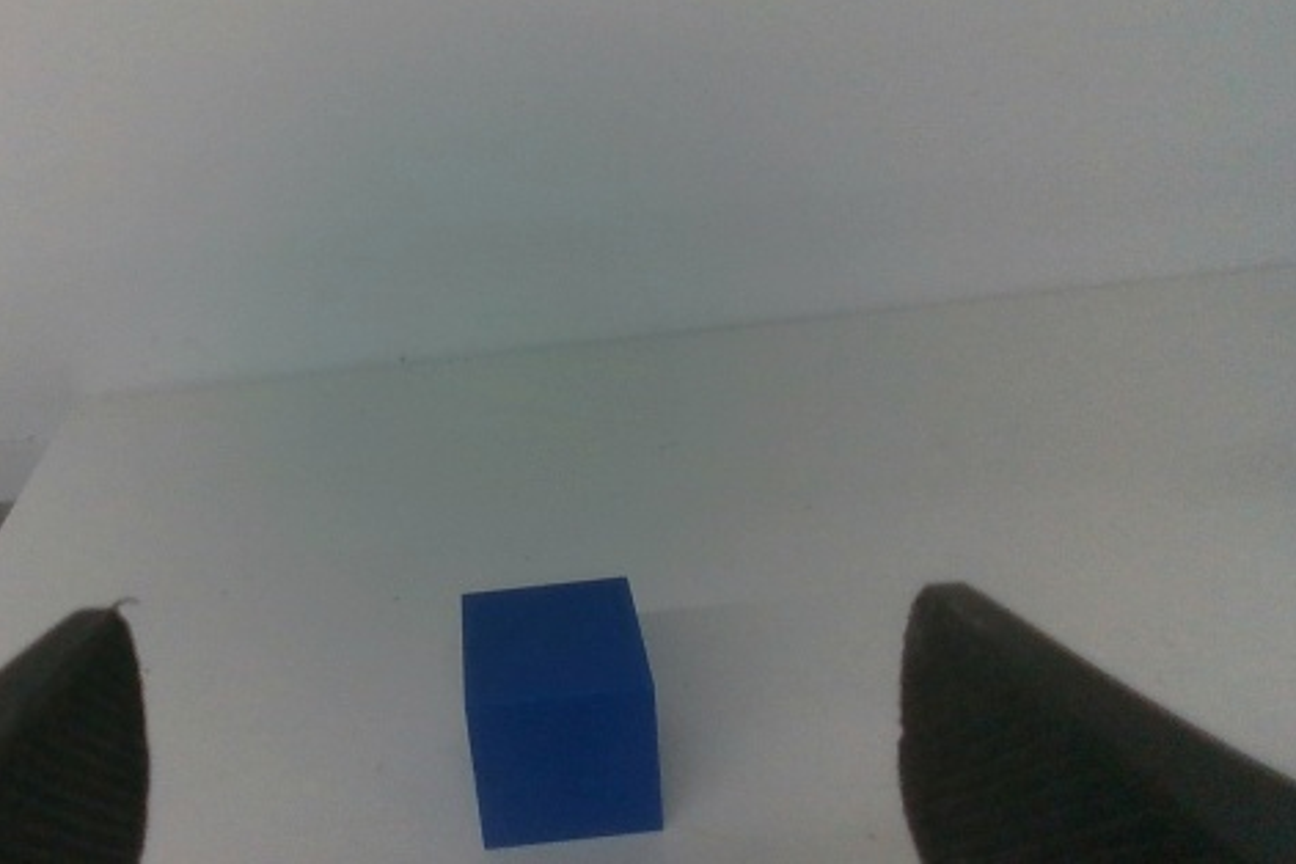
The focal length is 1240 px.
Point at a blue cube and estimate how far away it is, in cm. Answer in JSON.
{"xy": [557, 675], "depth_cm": 32.5}
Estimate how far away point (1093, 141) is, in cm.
61.2
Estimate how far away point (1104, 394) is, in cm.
53.8
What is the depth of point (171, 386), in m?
0.66
